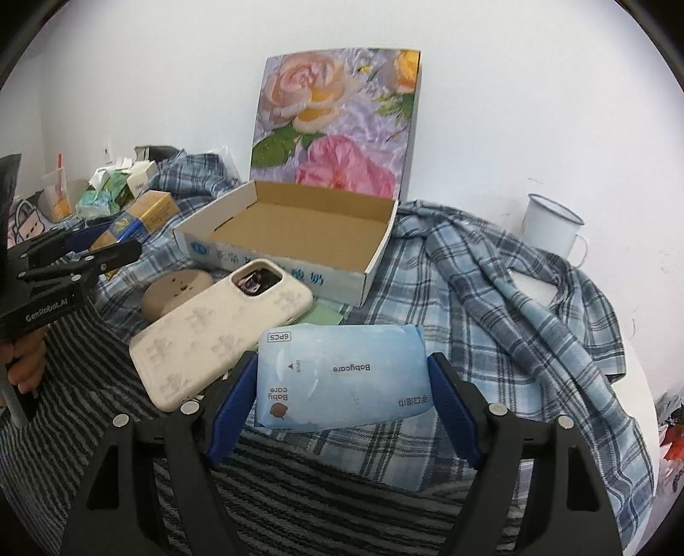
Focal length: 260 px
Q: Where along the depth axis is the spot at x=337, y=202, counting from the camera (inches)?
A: Approx. 14.8 in
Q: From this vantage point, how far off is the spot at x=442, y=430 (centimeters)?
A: Approx. 14.7 cm
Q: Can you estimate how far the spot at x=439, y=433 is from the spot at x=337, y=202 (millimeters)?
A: Approx. 327 mm
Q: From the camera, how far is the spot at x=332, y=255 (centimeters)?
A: Approx. 30.6 cm
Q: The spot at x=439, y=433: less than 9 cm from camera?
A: Nope
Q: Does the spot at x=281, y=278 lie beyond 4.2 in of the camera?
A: Yep
